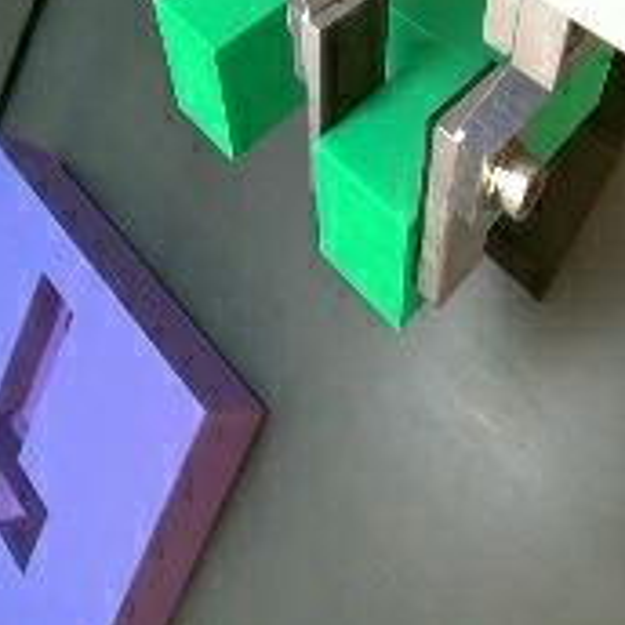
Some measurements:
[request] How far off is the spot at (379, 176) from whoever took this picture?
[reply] about 5.7 inches
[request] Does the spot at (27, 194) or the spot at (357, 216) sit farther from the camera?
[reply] the spot at (27, 194)
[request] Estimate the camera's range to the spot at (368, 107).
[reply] about 6.2 inches
